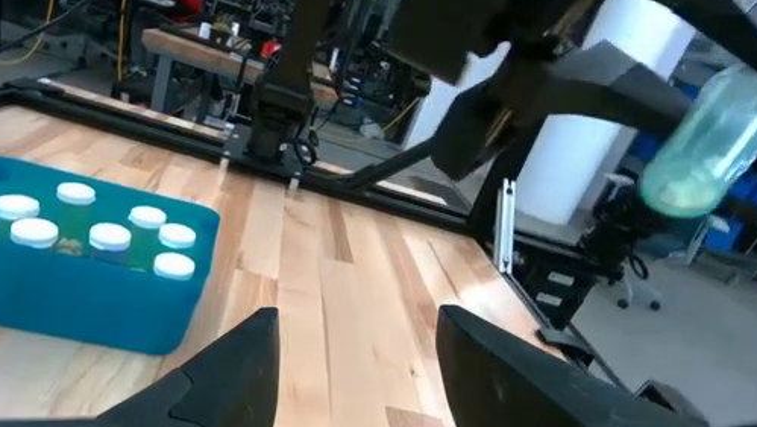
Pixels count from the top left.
Prompt: If the basket at [58, 275] were pushed directly toward the centre of the photo, which way would it move in the image, right or left?
Response: Right.

Prompt: Which half of a mirrored copy of this photo contains the part of the basket at [58, 275], left or right?
Response: Right.

Prompt: If every pixel's y were replaced by height minus y, which side would the held pill bottle at [707, 137] land on, right or left?
Response: Right.

